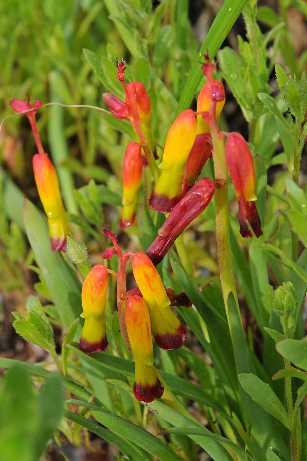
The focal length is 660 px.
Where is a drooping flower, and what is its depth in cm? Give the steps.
Location: (47, 180)
Edges: (27, 96), (65, 249)
Apparent size = sqrt((65 - 27)**2 + (249 - 96)**2) = 158 px
Actual size ~ 4.7 cm
Distance = focal length * actual size / apparent size = 660 * 4.7 / 158 = 19.6 cm
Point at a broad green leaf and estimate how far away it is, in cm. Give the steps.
Location: (53, 267)
Edges: (25, 200), (80, 325)
Apparent size = sqrt((80 - 25)**2 + (325 - 200)**2) = 137 px
Actual size ~ 4.3 cm
Distance = focal length * actual size / apparent size = 660 * 4.3 / 137 = 20.7 cm
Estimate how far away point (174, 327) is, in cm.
16.5
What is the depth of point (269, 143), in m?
0.23
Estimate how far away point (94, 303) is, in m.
0.16
